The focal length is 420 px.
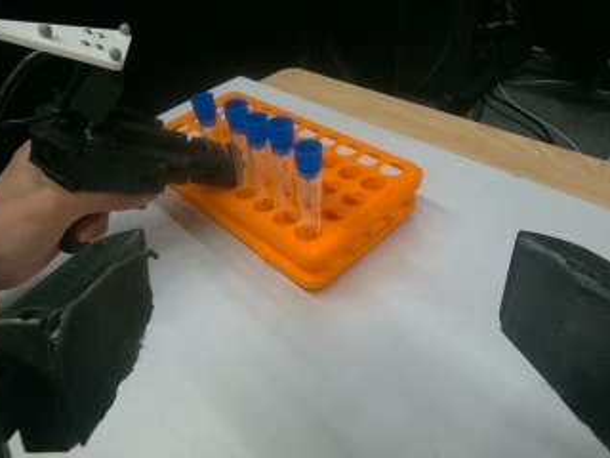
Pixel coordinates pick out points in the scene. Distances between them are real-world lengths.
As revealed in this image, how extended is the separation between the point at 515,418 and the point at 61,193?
11.57 inches

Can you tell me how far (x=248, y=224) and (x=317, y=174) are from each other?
3.37 inches

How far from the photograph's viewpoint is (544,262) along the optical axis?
0.269 ft

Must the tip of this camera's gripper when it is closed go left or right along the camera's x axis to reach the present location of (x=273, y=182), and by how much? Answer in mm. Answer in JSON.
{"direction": "left", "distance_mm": 24}

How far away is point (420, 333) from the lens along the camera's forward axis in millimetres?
269

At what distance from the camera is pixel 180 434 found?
23.4cm

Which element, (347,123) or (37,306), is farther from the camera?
(347,123)

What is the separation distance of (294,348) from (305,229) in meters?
0.077

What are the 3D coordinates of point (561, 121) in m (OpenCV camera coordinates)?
(0.942, -0.397, 1.566)

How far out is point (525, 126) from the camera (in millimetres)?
1564

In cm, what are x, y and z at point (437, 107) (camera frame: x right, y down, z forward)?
(51.1, -46.9, 163.0)

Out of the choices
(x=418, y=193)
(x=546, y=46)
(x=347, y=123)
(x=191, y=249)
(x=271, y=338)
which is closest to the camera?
(x=271, y=338)

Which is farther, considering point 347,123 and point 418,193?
point 347,123

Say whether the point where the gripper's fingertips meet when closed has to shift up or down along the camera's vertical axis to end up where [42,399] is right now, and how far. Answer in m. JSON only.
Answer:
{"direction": "down", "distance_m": 0.020}

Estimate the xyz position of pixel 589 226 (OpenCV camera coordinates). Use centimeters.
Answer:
(21.5, -0.2, 32.3)

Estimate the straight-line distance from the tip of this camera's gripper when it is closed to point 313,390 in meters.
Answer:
0.162

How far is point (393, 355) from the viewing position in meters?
0.259

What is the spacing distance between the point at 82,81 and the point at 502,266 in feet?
0.975

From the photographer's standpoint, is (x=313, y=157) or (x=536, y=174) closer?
(x=313, y=157)

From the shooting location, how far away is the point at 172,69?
1144mm

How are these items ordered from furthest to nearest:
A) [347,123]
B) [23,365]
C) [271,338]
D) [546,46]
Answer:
1. [546,46]
2. [347,123]
3. [271,338]
4. [23,365]

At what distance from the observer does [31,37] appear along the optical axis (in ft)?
0.678

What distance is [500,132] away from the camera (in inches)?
18.18

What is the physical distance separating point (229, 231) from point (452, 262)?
17.5cm

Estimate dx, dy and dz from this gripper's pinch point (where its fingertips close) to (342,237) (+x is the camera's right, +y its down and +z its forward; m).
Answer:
(0.021, -0.001, 0.160)

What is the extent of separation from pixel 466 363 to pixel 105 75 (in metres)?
0.268

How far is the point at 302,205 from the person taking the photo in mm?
256
